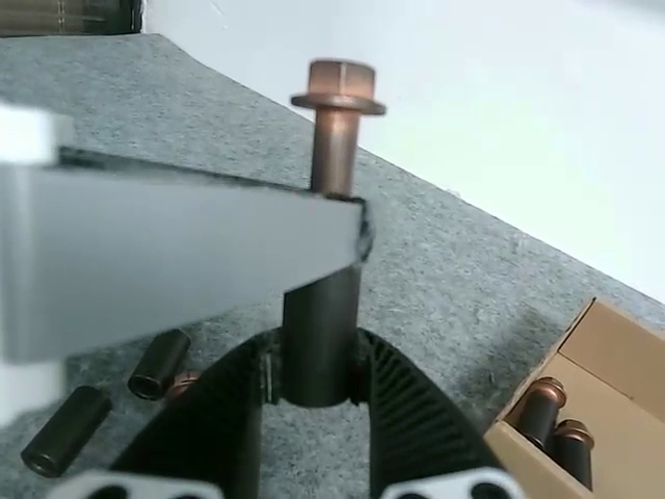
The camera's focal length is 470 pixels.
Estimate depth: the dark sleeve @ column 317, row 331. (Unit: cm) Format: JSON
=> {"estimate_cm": 11.4}
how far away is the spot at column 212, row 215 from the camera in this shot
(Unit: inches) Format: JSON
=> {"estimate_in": 2.8}
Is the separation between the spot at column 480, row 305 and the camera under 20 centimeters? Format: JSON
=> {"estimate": false}
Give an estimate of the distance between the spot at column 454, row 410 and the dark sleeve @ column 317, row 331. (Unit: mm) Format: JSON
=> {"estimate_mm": 37}
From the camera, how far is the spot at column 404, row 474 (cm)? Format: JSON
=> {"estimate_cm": 8.0}
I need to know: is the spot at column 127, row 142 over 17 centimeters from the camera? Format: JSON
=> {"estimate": true}
